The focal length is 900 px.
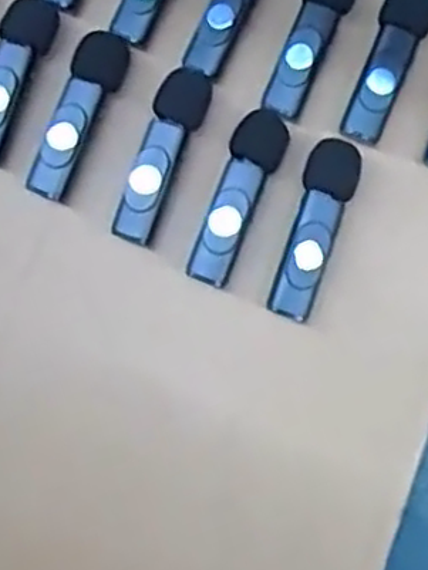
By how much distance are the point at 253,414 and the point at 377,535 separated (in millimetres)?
58

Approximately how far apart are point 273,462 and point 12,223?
12.8 cm

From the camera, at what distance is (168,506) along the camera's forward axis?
1.098ft

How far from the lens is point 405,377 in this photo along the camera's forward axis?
0.322 meters

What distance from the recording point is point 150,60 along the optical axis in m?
0.337

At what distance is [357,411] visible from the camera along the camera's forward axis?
1.062ft

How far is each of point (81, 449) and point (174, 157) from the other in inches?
4.32

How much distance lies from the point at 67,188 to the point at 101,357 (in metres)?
0.063

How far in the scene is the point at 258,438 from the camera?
1.084 ft

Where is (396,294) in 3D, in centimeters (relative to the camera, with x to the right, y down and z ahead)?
(6.5, 0.3, 32.2)

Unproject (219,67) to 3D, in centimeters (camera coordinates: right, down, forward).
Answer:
(0.2, -8.2, 33.2)

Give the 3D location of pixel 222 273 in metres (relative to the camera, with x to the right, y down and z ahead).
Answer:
(0.003, -0.004, 0.324)

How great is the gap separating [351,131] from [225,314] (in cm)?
8.1

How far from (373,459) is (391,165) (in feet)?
0.340

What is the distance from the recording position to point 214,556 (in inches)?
13.01

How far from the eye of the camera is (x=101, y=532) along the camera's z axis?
337mm

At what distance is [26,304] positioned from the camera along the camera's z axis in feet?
1.121

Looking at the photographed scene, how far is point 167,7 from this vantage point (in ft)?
1.087
